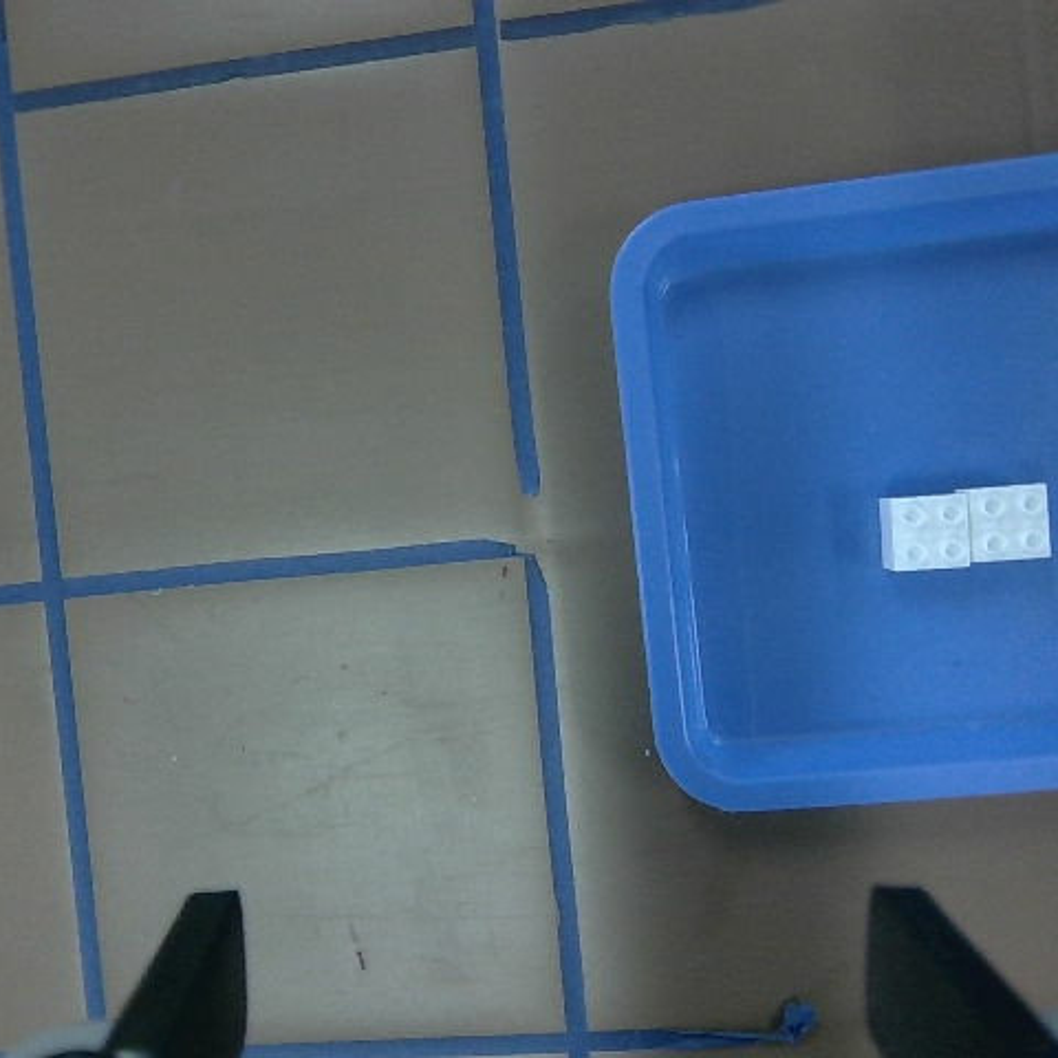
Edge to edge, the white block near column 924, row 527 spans 0.035 m.
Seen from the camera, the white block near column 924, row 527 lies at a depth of 0.439 m.
